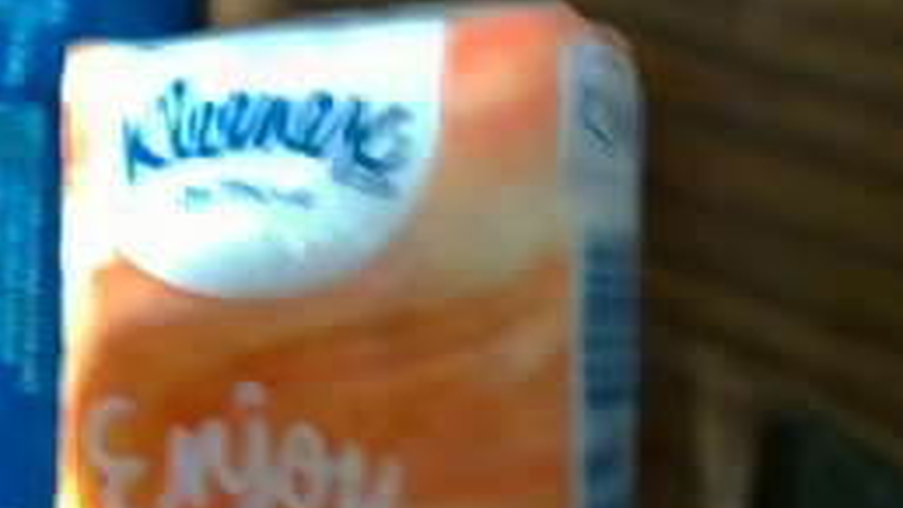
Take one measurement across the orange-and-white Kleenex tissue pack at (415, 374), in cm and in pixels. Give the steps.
Actual span ~ 5.1 cm
Edge pixels: (64, 374), (635, 374)
Apparent span = 635 - 64 = 571 px
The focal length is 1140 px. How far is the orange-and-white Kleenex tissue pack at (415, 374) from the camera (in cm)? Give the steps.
Depth = focal length * actual span / apparent span = 1140 * 5.1 / 571 = 10.2 cm
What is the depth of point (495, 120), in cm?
9.3
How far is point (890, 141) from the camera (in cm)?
10.3
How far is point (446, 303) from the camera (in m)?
0.092
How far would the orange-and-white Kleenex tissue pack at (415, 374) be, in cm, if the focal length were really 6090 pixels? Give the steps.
Depth = focal length * actual span / apparent span = 6090 * 5.1 / 571 = 54.4 cm
